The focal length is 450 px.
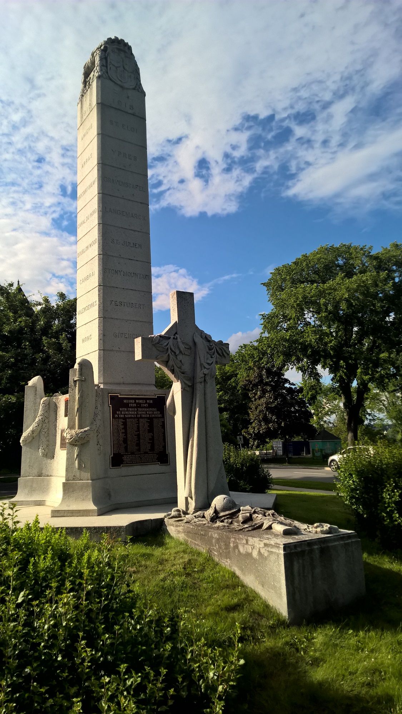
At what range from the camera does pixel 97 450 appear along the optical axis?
918 centimetres

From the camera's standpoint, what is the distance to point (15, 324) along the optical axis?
78.6ft

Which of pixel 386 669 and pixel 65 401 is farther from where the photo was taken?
pixel 65 401

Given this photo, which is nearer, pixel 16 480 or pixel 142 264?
pixel 142 264

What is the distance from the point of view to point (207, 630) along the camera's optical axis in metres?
4.06

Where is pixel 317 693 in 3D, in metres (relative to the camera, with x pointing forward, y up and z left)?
(3.57, -2.65, -0.92)

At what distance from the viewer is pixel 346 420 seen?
26656 millimetres

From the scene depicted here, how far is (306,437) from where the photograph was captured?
131 feet

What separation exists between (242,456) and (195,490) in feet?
19.1

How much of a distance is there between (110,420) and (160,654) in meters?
6.78

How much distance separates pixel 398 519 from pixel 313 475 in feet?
60.4

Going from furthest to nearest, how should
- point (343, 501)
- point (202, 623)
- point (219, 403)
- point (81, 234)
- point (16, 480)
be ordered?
point (219, 403), point (16, 480), point (81, 234), point (343, 501), point (202, 623)

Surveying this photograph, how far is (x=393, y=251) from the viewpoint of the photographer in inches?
998

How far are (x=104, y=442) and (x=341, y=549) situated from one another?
5666mm

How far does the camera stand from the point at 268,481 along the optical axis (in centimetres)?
1298

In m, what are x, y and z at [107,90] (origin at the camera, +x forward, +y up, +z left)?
(12.09, 7.12, 2.51)

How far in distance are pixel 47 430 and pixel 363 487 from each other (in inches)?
286

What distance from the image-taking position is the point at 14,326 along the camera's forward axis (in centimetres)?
2386

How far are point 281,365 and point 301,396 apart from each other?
2135 millimetres

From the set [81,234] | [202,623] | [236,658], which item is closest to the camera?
[236,658]

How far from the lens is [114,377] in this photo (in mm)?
10641

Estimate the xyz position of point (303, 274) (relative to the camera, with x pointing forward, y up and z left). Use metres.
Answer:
(27.58, 5.01, -6.21)

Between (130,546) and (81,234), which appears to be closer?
(130,546)
